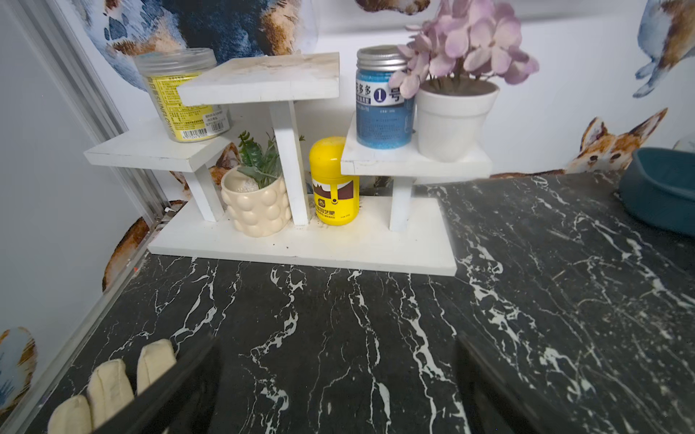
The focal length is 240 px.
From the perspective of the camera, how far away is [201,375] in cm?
8.1

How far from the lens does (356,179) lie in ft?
1.162

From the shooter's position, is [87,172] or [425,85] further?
[87,172]

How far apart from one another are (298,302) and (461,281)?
21.6cm

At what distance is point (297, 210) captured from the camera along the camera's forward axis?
14.94 inches

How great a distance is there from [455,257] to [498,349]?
121 millimetres

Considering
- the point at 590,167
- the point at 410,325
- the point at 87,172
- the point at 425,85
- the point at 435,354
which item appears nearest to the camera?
the point at 425,85

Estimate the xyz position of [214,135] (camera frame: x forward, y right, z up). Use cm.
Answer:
(30.9, -15.9, 9.1)

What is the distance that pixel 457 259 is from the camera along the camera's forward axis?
35.0 cm

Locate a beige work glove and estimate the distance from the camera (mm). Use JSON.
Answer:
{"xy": [109, 384], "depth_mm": 239}

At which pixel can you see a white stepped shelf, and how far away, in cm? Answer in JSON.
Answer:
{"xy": [301, 248], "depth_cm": 35.9}

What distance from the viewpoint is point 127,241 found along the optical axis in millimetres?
427

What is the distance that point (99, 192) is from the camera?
0.384 metres

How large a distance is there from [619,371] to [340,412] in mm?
272

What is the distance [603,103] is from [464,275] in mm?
425

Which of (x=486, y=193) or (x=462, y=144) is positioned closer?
(x=462, y=144)

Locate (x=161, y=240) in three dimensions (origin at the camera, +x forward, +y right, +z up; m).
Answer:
(0.389, -0.286, -0.043)

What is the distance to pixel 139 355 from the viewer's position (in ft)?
0.901

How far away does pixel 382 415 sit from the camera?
22.3 centimetres
